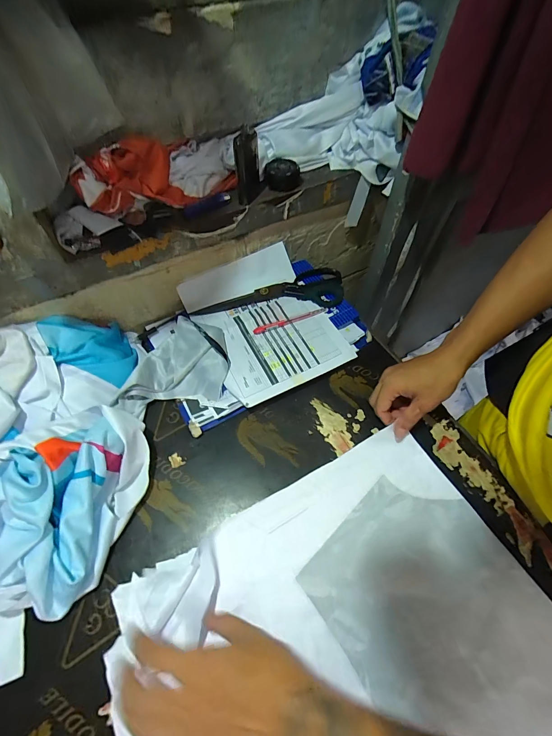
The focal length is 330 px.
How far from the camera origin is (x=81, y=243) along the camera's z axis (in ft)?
1.470

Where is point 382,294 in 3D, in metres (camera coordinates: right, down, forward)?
(0.248, -0.171, 0.758)

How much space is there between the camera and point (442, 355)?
433 millimetres

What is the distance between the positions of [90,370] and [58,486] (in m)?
0.163

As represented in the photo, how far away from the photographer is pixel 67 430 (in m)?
0.401

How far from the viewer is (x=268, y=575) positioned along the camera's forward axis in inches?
15.58

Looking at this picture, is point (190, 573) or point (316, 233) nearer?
point (190, 573)

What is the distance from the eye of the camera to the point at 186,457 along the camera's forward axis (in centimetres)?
47.6

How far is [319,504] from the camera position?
1.439ft

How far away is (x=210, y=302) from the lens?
0.598 m

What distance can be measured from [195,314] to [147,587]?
1.334 feet

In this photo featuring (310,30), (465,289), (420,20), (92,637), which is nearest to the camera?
(92,637)

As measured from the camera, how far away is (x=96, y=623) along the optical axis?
373 mm

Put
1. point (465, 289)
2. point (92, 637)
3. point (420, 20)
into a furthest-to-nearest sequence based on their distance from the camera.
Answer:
point (465, 289) > point (420, 20) > point (92, 637)

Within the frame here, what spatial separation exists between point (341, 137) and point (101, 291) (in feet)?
1.573

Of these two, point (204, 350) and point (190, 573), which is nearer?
point (190, 573)

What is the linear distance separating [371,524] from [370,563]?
0.145 ft

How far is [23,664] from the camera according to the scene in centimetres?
35.3

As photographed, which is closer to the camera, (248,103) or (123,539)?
(123,539)

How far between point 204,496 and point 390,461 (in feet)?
0.869

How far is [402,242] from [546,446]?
1.523 ft

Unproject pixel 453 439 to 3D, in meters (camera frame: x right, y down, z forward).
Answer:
(0.264, 0.105, 0.483)

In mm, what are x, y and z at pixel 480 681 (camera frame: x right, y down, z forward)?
(211, 323, 335)
